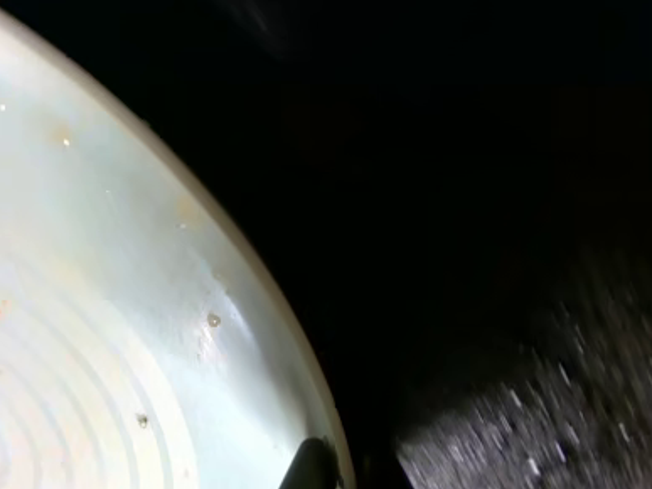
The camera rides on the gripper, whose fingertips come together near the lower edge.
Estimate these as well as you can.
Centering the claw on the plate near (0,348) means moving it 0.065 m left and 0.013 m up.
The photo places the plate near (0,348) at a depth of 0.108 m.
